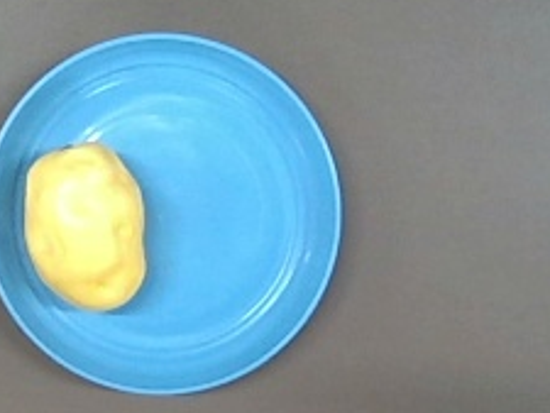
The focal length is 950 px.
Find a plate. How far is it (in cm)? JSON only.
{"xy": [226, 155], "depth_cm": 54.0}
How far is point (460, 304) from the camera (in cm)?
56.4
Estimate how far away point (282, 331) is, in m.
0.541
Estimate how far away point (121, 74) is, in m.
0.526
